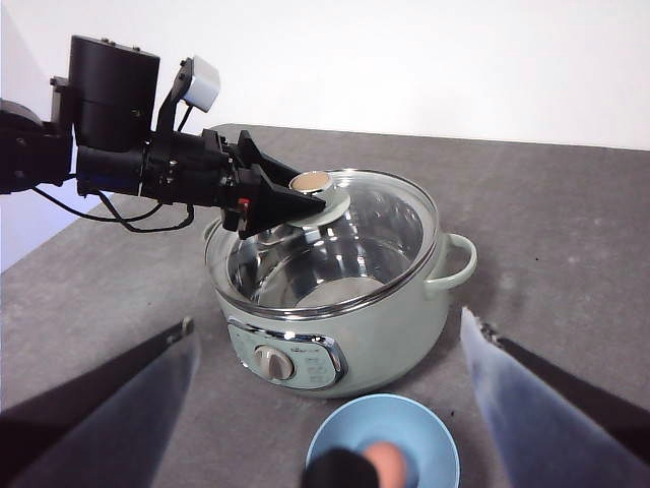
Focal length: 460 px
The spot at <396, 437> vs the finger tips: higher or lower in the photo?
lower
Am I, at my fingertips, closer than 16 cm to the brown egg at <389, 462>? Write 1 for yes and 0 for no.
0
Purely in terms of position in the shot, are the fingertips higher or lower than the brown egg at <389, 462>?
higher
